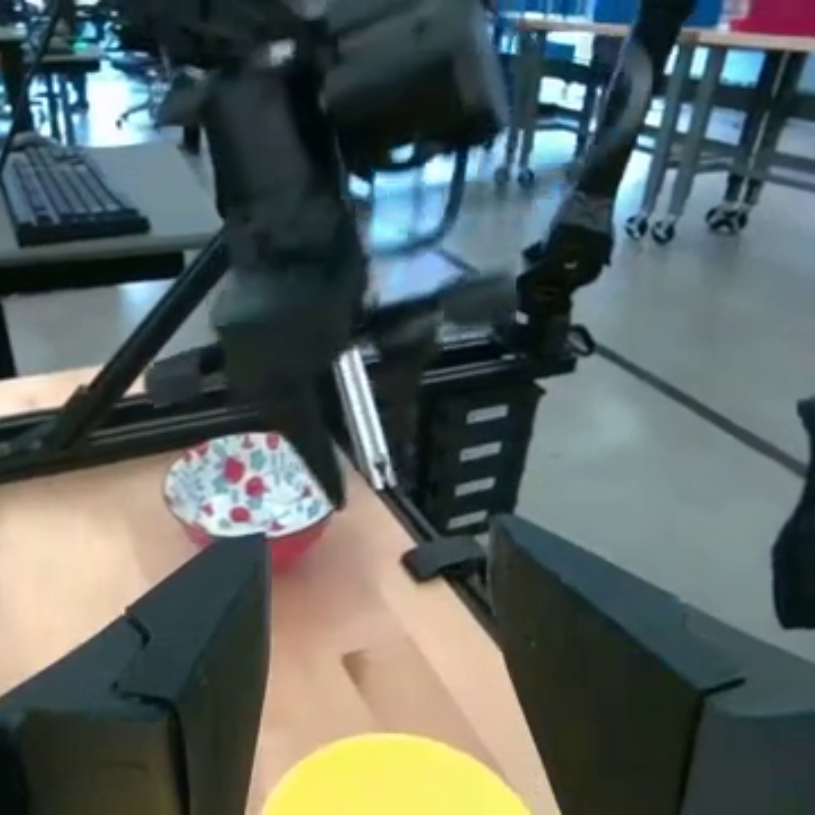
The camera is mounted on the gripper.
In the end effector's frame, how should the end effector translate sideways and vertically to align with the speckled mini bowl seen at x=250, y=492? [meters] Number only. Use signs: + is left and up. (0.05, -0.18)
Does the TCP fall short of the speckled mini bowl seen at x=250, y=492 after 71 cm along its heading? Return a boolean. false
